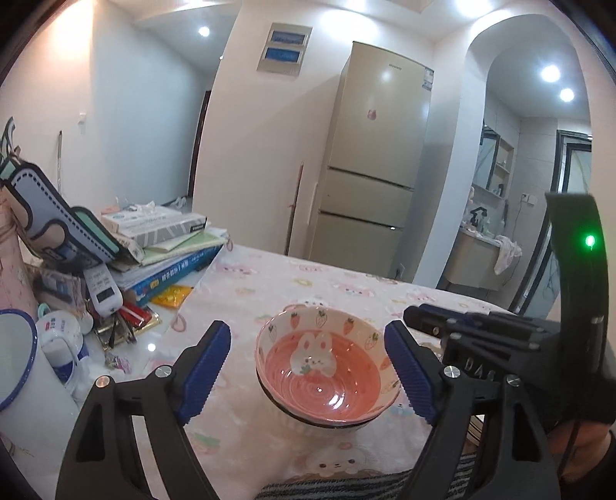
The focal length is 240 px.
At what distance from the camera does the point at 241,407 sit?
0.603ft

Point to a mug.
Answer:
[62, 339]

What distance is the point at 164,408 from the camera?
0.051 metres

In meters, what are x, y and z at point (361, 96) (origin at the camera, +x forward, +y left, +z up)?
(1.027, -0.290, 0.875)

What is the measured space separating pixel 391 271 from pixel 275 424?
6.120ft

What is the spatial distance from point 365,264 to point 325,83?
134.8 centimetres

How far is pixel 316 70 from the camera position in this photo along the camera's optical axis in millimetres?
1343

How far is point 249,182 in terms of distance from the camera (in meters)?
1.651

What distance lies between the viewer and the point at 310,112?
1.475 meters

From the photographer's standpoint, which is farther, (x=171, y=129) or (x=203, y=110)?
(x=203, y=110)

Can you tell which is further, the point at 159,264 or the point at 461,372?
the point at 159,264

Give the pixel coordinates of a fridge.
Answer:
(370, 185)

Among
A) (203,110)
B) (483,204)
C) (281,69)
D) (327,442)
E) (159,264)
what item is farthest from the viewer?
(203,110)

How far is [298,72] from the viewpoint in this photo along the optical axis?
134.4 cm

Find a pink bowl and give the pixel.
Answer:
(323,377)

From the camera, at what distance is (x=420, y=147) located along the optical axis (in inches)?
44.99

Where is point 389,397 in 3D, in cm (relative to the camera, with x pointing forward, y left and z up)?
(15.0, -6.3, -10.5)

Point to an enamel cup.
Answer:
(15, 358)

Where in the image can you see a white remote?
[102,289]

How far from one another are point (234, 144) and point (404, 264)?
1566 millimetres

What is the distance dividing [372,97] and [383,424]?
136.8cm

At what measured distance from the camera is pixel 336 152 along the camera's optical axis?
115.1 cm
